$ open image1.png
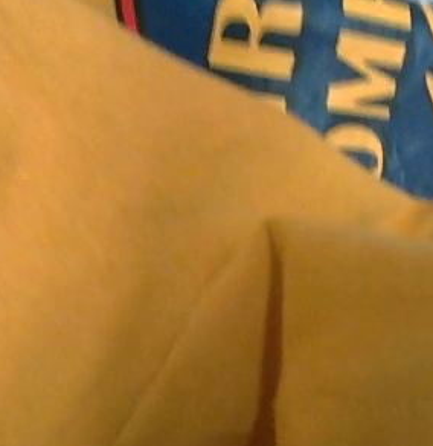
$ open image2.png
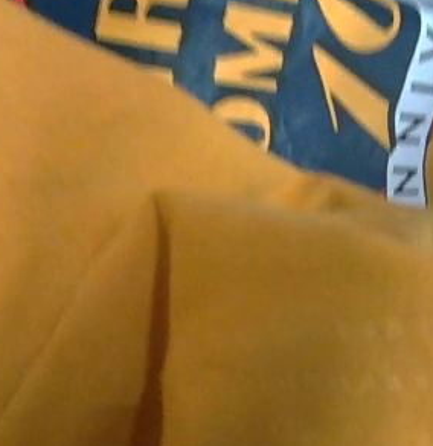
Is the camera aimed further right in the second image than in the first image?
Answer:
yes
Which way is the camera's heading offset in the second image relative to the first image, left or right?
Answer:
right
